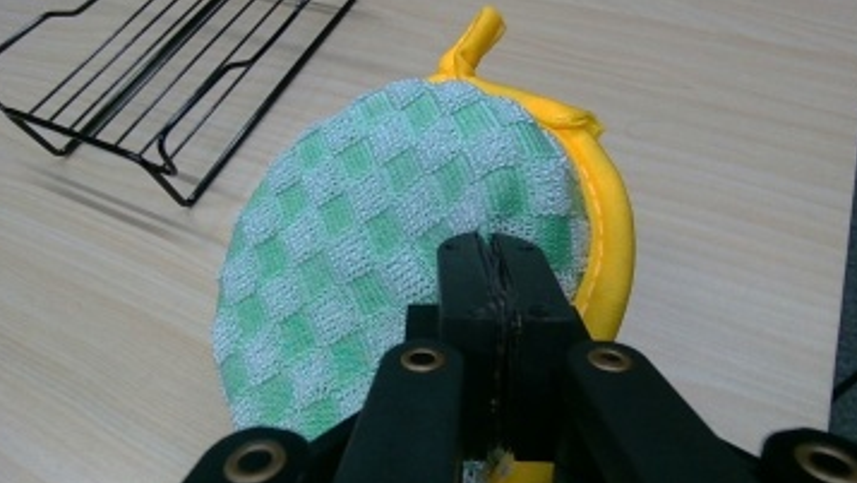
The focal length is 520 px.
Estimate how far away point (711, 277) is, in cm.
23.7
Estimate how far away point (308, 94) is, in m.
0.330
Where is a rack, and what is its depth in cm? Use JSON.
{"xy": [169, 87], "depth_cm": 35.0}
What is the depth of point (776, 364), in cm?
21.5
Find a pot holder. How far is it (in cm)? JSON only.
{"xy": [454, 154], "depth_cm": 12.9}
